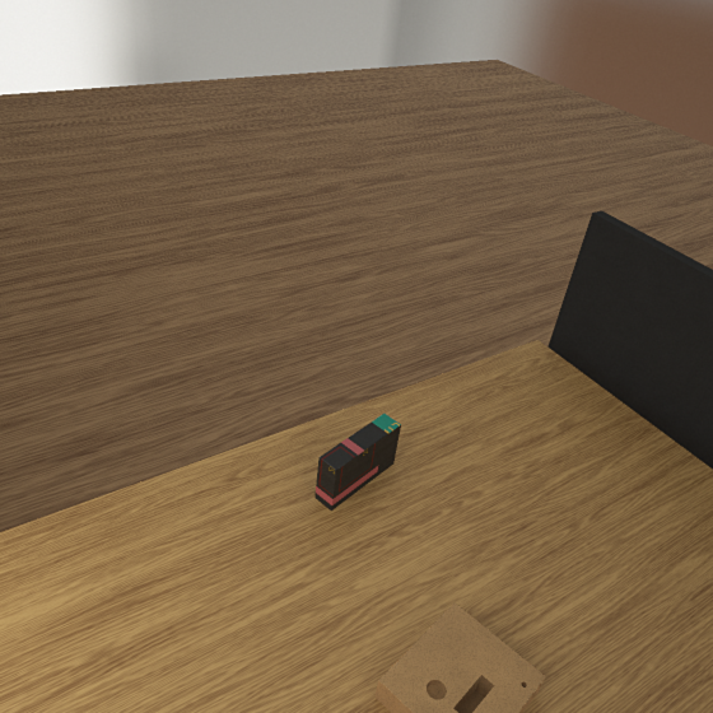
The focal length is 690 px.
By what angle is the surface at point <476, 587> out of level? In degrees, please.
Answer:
0°
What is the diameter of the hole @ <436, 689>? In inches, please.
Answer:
0.7 inches
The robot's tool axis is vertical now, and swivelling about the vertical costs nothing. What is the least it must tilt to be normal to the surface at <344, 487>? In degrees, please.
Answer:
90°
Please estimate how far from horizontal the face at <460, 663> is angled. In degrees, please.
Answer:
0°
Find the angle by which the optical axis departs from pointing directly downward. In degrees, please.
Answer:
53°
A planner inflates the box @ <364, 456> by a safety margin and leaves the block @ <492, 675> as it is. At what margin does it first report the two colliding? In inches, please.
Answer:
6.5 inches
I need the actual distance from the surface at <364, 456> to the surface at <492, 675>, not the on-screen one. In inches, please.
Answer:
9.7 inches
